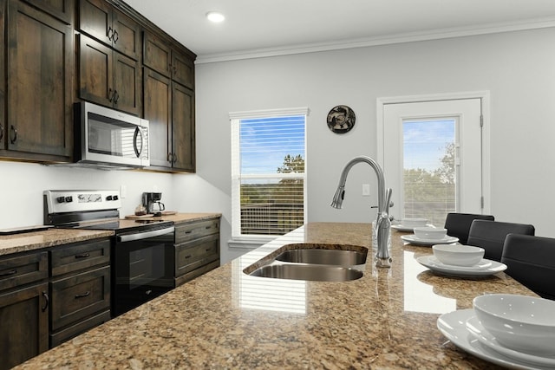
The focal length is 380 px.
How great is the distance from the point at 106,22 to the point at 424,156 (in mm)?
3005

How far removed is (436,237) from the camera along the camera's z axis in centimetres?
172

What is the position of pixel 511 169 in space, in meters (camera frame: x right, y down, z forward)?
(2.14, -0.14, 3.44)

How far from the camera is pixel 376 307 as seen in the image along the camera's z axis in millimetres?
842

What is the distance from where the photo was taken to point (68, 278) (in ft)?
7.04

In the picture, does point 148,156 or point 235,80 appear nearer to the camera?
point 148,156

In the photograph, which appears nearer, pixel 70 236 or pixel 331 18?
pixel 70 236

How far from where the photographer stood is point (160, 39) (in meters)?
3.64

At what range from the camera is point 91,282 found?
232 cm

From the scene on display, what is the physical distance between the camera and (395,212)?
12.1 feet

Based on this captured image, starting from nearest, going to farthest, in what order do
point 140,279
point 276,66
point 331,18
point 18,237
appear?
point 18,237
point 140,279
point 331,18
point 276,66

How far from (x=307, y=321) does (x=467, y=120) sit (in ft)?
11.1

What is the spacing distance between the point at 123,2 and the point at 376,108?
8.04 feet

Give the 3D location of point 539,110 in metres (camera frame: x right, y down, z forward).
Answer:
(2.36, -0.67, 3.38)

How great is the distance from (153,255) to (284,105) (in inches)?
80.8

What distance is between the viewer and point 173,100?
388cm

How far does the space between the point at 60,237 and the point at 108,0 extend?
6.29ft

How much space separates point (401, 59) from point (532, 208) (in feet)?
6.02

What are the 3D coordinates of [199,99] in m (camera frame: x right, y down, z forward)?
(-0.90, -0.99, 4.31)

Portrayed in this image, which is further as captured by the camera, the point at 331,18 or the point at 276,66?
the point at 276,66

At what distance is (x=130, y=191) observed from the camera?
367cm

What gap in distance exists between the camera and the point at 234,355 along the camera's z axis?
593 mm

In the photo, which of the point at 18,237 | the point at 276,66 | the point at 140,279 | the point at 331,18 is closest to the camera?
the point at 18,237
